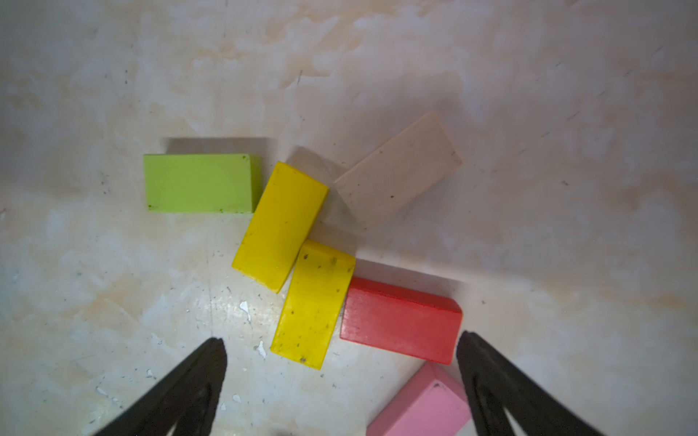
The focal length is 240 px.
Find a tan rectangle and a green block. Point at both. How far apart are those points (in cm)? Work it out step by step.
Tan rectangle: at (397, 169), depth ≈ 12.8 cm
Green block: at (200, 183), depth ≈ 13.2 cm
Gap across the image ≈ 10.5 cm
Depth gap = 13.2 − 12.8 = 0.4 cm
Straight-line distance = √(gap across the image² + depth gap²) = √(10.5² + 0.4²) = 10.5 cm
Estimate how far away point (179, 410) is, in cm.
7.1
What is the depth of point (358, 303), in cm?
13.3
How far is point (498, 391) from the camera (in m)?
0.07
